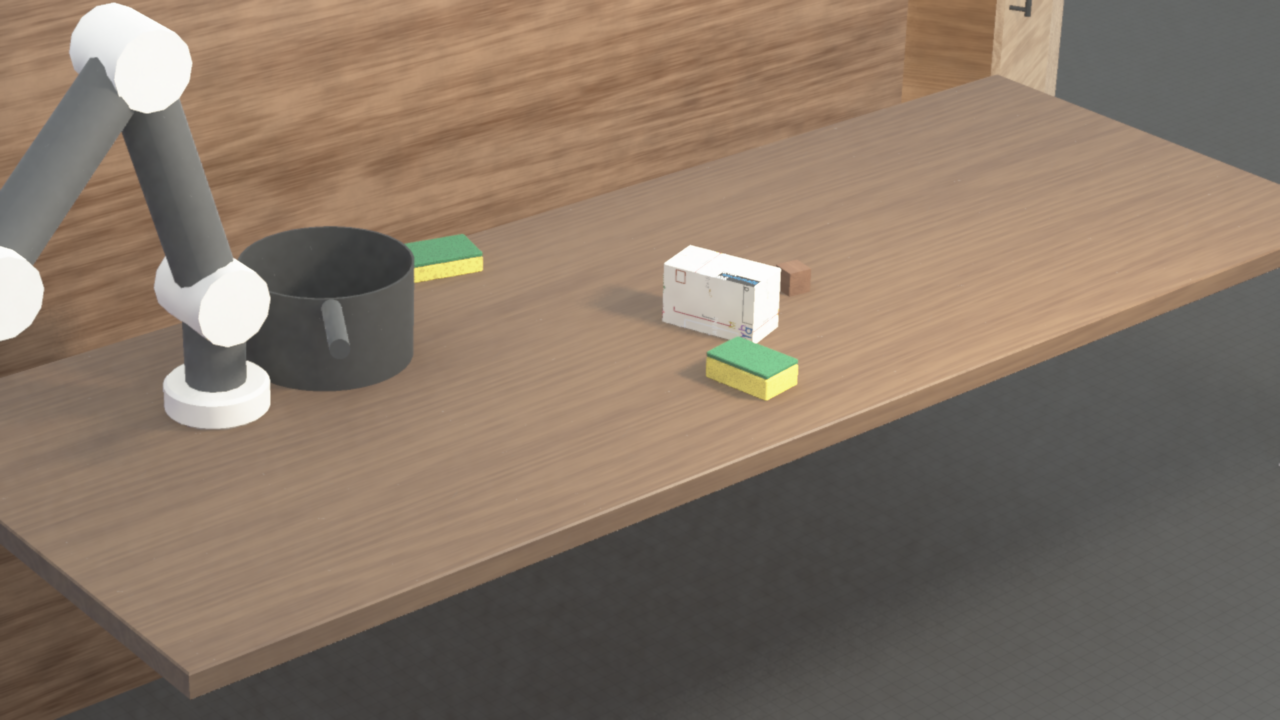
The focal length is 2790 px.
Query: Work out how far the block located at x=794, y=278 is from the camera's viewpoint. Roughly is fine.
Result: 3.4 m
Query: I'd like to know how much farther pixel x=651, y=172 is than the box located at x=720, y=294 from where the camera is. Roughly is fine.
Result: 0.7 m
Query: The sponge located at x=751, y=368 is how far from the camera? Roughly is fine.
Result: 3.1 m
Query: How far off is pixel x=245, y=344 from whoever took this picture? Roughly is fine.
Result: 3.0 m
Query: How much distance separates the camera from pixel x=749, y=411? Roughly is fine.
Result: 3.1 m
